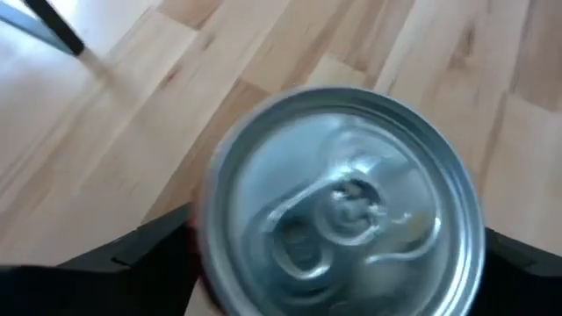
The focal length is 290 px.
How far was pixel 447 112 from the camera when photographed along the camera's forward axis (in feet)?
0.671

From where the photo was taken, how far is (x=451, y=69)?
216mm

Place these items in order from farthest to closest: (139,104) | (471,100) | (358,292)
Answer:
(471,100), (139,104), (358,292)

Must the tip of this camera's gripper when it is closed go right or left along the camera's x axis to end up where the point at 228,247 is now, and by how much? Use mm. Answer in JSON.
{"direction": "left", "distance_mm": 23}

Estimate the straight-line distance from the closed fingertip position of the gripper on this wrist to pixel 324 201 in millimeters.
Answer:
40

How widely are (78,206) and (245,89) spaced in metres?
0.126

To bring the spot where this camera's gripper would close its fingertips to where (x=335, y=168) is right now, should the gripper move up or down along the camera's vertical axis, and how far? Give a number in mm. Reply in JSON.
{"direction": "up", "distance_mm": 17}

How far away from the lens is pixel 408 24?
0.742 feet

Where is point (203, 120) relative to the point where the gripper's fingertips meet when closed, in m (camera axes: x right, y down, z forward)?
(-0.063, -0.046, 0.079)

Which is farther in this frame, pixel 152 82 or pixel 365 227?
pixel 152 82

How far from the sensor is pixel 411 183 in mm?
74

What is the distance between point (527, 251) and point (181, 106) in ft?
0.609

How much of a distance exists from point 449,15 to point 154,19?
234 mm

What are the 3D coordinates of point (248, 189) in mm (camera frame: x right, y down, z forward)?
(-9, 7, 71)

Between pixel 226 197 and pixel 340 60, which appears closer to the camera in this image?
pixel 226 197

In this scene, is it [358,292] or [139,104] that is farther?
[139,104]

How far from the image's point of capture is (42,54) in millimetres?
193

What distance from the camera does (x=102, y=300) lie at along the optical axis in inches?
2.00

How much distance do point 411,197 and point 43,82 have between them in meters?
0.232

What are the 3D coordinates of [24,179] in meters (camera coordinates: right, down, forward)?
(-0.155, 0.011, 0.169)

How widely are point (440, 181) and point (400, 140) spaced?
0.015m

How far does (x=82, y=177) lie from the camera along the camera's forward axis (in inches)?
6.76

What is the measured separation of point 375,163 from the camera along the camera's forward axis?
7.5 cm

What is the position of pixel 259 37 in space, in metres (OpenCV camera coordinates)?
(-0.017, -0.092, 0.211)

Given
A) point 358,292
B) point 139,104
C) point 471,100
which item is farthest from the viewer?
point 471,100

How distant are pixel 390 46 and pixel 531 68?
0.378 feet

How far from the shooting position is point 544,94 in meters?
0.216
